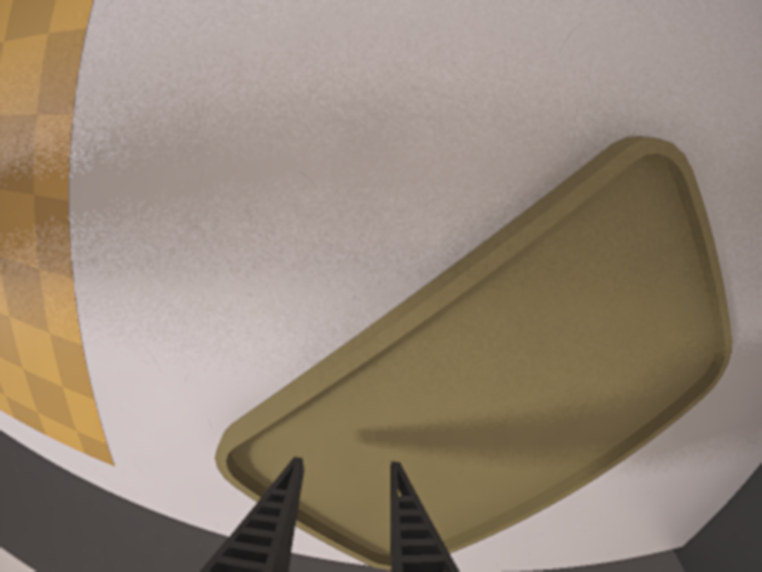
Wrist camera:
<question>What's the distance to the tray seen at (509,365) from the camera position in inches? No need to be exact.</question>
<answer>5 in</answer>
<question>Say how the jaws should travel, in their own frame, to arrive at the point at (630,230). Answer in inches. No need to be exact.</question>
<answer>4 in to the right, 3 in up, 1 in forward</answer>
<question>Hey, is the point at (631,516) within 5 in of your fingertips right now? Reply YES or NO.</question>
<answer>NO</answer>
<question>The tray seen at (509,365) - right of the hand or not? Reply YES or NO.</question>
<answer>YES</answer>
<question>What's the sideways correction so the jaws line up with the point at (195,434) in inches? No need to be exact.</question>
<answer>3 in to the left</answer>
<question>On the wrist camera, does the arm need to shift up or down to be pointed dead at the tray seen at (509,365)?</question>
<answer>up</answer>
